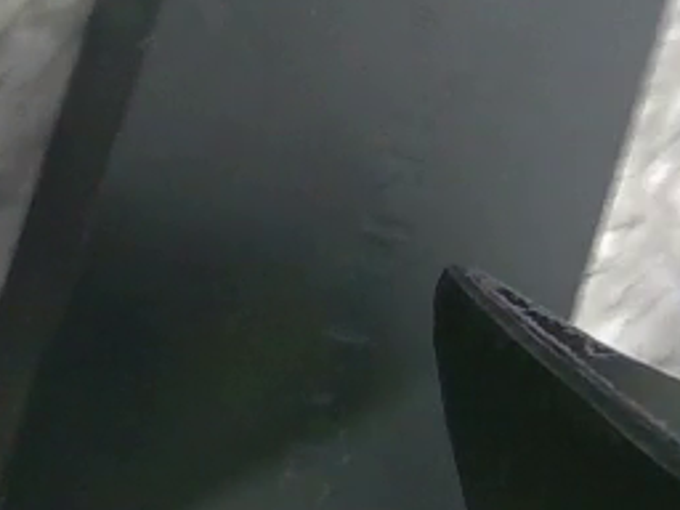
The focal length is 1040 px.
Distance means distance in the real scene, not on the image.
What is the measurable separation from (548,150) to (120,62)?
82mm

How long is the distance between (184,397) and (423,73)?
6.4cm

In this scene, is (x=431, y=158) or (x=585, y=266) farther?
(x=585, y=266)

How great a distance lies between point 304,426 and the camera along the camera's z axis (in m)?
0.17

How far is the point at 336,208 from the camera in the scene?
6.51 inches

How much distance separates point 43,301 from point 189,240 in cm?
2.3

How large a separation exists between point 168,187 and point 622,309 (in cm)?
13.6

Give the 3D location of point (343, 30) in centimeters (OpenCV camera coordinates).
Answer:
(0.0, -3.4, 15.9)

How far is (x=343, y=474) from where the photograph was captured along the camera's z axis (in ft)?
0.58

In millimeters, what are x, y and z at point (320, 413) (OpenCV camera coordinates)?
(-4, 25, 171)

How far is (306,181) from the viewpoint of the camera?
16.1 cm

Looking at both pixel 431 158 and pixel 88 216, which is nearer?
pixel 88 216

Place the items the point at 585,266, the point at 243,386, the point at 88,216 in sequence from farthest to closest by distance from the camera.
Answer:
the point at 585,266 > the point at 243,386 > the point at 88,216

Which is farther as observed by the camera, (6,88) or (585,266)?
(585,266)

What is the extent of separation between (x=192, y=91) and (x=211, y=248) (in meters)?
0.02

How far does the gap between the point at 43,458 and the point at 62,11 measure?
68 mm

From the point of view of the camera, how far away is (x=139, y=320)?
0.15 m

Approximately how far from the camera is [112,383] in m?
0.15

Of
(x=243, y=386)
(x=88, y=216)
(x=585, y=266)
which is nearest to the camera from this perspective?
(x=88, y=216)

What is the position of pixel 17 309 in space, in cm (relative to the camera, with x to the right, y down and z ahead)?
(-4.8, 0.8, 15.2)

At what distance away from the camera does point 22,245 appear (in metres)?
0.16

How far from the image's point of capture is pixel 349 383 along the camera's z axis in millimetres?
174

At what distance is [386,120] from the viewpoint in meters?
0.17
